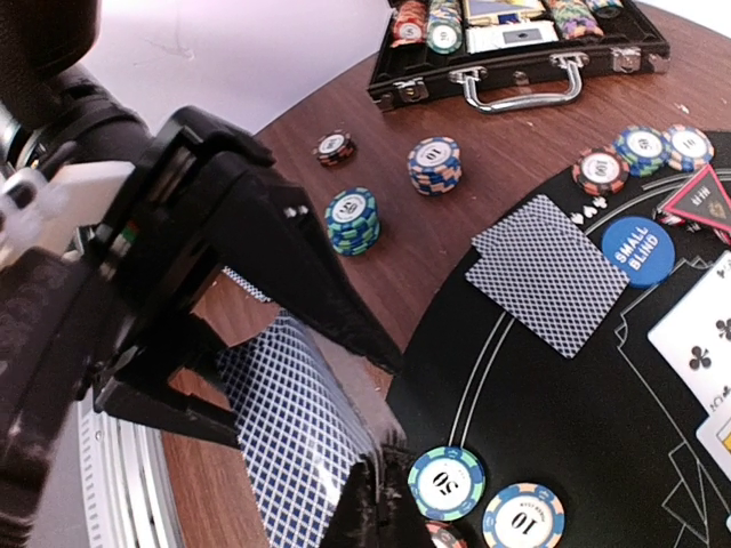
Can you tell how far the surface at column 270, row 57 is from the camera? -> 45.8 cm
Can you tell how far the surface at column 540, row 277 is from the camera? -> 21.8 cm
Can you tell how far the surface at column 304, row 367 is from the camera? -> 12.0 cm
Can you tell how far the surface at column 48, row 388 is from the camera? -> 3.9 cm
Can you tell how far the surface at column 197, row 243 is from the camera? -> 10.0 cm
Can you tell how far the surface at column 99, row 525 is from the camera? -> 25.4 cm
